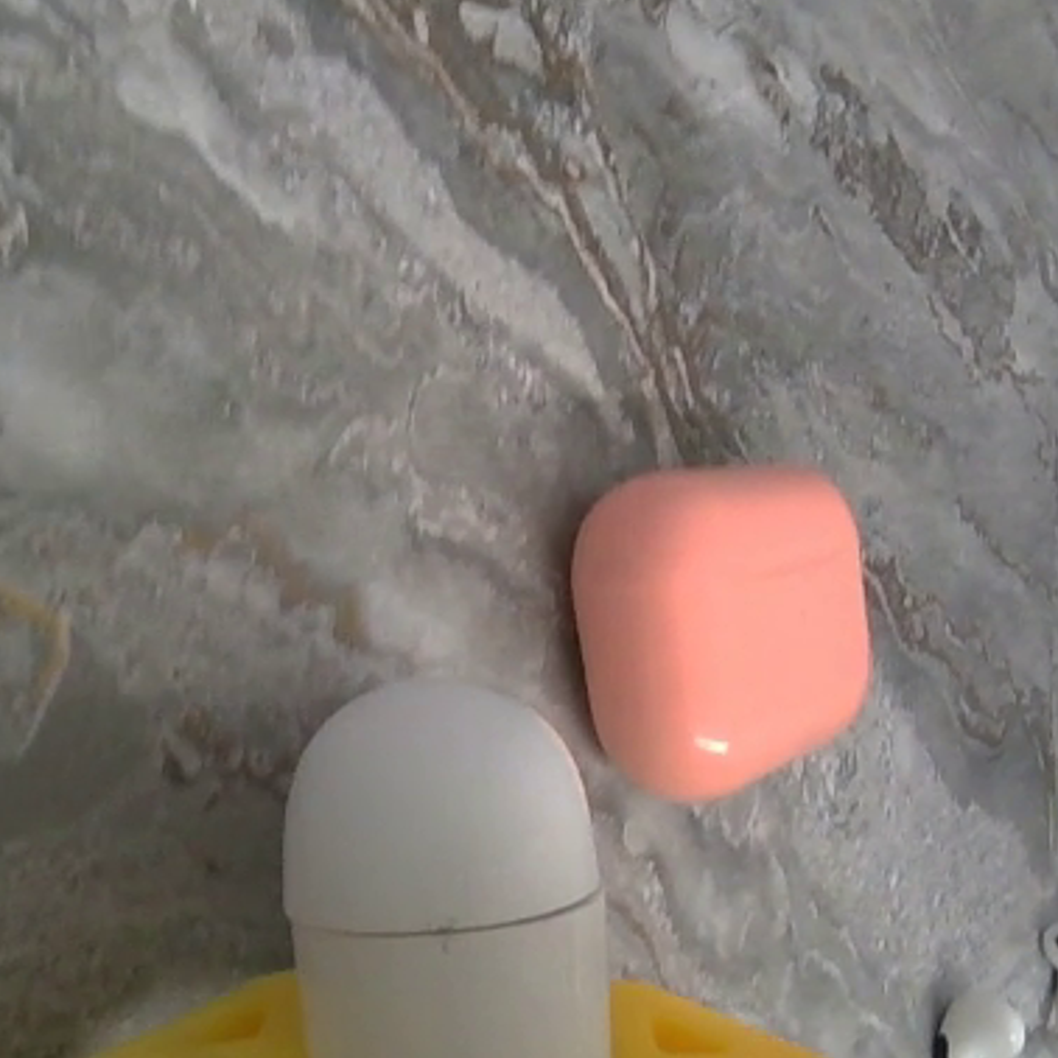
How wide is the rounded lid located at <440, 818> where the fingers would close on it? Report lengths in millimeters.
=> 22
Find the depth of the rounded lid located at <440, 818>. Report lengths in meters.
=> 0.073
